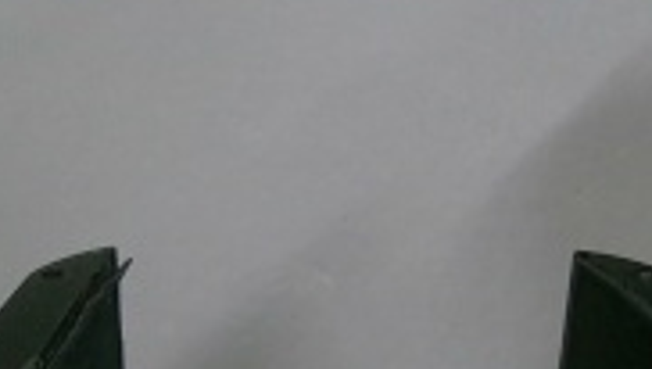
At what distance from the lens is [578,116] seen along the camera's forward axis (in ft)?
0.583

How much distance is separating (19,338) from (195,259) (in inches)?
2.86

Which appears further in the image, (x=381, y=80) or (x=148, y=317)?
(x=381, y=80)

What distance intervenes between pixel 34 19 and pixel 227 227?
0.204 feet

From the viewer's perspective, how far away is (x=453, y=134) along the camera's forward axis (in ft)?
0.558

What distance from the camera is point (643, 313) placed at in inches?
3.38

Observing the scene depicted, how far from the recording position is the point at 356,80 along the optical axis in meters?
0.172

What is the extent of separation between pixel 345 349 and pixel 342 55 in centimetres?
6.6

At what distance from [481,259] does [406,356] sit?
0.026 meters

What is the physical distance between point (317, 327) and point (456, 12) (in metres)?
0.083

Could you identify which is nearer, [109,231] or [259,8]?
[109,231]

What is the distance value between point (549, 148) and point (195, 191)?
7.7cm

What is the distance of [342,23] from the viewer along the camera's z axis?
0.585 feet

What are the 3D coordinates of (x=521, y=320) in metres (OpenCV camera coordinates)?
(0.038, 0.027, 0.154)

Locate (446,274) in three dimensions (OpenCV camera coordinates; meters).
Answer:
(0.024, 0.018, 0.155)

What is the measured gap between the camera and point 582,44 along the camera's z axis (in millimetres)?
187

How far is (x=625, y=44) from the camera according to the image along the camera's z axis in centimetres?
18.9

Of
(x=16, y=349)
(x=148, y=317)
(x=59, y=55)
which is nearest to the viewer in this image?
(x=16, y=349)

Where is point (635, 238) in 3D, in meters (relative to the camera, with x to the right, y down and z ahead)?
(0.064, 0.012, 0.166)

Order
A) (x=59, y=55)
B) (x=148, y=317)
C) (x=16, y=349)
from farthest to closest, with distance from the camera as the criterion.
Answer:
(x=59, y=55), (x=148, y=317), (x=16, y=349)

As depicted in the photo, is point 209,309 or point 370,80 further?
point 370,80

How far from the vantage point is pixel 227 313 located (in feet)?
0.473

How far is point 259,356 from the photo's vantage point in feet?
0.465
